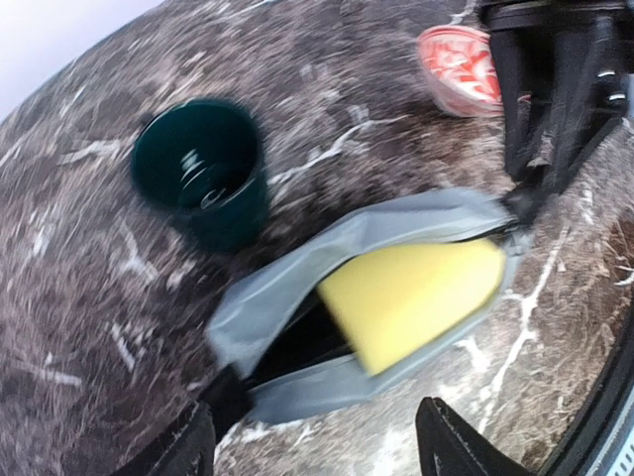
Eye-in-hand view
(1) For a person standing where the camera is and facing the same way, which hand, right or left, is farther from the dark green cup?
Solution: right
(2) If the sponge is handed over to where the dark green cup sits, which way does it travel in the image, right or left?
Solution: left
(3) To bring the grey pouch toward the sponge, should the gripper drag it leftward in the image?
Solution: no
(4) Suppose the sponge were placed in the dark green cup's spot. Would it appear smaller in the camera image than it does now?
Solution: yes
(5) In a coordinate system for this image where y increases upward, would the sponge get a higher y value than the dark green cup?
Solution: no
